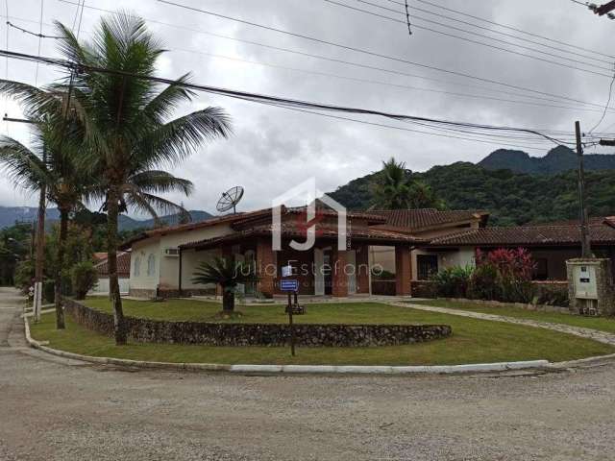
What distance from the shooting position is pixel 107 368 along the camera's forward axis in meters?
10.7

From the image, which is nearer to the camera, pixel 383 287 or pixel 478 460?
pixel 478 460

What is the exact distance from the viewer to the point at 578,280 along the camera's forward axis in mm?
17469

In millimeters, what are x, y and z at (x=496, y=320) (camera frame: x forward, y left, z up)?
(14984, -5761, -2741)

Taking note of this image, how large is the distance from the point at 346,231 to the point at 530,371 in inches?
510

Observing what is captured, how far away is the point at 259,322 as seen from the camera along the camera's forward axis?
12.8 m

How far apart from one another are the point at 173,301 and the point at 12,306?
78.9ft

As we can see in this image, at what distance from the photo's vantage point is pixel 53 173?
17.6 meters

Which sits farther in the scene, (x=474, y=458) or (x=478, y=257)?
(x=478, y=257)

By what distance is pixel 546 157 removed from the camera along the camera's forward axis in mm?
71375

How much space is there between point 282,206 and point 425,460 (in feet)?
62.3

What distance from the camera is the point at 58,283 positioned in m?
18.1

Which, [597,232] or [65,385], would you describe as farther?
[597,232]

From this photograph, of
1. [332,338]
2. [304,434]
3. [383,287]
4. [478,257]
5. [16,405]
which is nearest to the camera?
[304,434]

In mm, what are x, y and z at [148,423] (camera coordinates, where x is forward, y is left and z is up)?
(5887, 1906, -2309)

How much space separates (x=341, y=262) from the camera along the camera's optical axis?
21297mm

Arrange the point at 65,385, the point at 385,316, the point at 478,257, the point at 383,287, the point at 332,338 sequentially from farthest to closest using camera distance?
the point at 383,287
the point at 478,257
the point at 385,316
the point at 332,338
the point at 65,385

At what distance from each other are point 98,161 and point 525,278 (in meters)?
15.8

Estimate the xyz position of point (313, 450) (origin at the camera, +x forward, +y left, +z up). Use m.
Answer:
(4.79, -0.06, -2.15)

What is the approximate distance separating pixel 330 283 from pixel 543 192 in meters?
29.0

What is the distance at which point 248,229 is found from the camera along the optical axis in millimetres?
22438

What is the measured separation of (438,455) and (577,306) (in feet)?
50.3

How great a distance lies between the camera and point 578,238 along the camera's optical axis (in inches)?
965
